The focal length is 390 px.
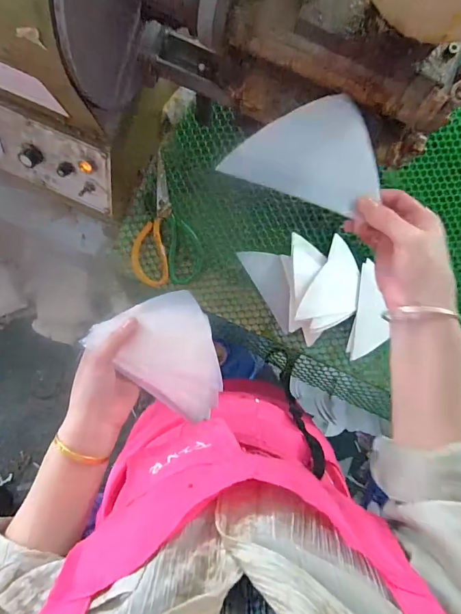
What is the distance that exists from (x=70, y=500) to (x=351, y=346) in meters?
0.423

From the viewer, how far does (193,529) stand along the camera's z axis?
0.255m

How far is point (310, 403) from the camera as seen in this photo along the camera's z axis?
4.437 ft

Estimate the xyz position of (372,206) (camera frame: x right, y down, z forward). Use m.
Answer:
(0.111, -0.079, 0.302)

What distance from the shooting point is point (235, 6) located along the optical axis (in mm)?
302

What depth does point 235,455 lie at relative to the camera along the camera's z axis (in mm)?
324

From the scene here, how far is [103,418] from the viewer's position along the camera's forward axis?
357 millimetres

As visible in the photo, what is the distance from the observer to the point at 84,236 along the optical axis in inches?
24.38

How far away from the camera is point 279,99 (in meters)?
0.349

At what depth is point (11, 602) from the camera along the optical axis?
9.24 inches

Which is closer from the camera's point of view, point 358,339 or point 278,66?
point 278,66

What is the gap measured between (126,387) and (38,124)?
1.095 ft

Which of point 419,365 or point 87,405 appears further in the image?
point 87,405

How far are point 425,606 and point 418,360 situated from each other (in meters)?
0.161

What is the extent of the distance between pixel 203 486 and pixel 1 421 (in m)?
1.439

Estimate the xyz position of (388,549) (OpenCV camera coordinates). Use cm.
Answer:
(11.3, 17.3, 27.5)

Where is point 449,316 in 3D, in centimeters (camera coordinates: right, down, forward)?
(16.9, 0.8, 29.6)

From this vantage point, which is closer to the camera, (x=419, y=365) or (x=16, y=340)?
(x=419, y=365)

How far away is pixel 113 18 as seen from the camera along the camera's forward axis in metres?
0.326

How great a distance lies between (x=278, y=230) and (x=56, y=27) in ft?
1.239

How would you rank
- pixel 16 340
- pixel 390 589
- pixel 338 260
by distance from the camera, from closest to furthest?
pixel 390 589, pixel 338 260, pixel 16 340

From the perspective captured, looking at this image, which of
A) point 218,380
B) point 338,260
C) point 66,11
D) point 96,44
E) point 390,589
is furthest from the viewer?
point 338,260

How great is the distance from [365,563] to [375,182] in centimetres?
27.4
